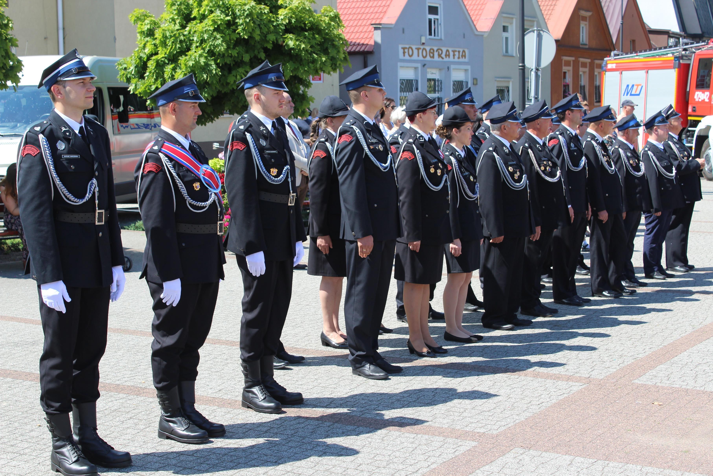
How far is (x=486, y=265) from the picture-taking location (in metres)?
7.45

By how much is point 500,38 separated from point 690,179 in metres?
27.8

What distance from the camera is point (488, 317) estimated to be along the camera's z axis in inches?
296

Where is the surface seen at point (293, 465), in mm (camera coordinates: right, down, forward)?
(-325, 1173, 4242)

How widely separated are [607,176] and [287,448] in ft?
18.7

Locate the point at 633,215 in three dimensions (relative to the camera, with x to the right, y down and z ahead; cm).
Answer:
(323, -27, 962)

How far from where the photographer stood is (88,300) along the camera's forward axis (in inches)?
168

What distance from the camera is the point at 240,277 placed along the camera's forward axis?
9.95 meters

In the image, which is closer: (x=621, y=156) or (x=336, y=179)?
(x=336, y=179)

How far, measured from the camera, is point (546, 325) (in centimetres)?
758

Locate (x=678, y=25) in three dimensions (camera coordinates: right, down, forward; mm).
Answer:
(19854, -13070, 50781)

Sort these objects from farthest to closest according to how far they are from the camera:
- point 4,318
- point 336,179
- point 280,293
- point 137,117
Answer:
point 137,117, point 4,318, point 336,179, point 280,293

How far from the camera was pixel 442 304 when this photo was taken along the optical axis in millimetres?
8477

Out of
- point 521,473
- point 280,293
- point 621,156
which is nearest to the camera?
point 521,473

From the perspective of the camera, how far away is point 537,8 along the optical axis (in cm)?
3884

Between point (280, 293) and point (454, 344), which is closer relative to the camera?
point (280, 293)

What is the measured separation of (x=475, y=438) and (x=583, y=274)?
634 cm

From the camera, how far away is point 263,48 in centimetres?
1550

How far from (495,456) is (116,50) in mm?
19879

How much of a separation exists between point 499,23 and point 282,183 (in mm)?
33580

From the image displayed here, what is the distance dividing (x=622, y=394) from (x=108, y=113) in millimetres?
11966

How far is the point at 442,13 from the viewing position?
33.5 meters

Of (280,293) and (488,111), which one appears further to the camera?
(488,111)
